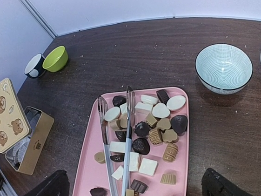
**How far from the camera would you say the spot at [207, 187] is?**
About 8.2 centimeters.

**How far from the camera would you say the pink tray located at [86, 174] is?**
About 29.8 centimeters.

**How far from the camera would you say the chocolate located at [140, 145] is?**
About 27.5 centimeters.

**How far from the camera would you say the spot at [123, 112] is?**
About 33.0 centimeters.

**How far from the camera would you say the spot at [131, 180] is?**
About 26.2 centimeters.

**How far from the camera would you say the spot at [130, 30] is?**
About 51.7 centimeters.

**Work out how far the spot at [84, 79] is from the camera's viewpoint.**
About 46.8 centimeters.

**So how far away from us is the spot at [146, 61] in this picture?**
About 40.5 centimeters.

